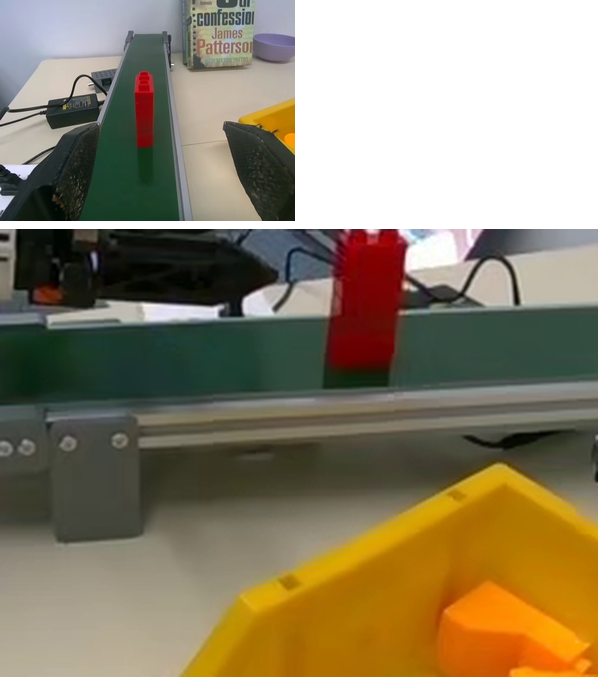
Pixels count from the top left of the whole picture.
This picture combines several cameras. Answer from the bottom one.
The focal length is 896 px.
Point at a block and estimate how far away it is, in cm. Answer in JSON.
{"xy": [363, 302], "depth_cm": 42.7}
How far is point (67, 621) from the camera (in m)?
0.384
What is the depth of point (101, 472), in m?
0.409
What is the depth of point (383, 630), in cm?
33.6
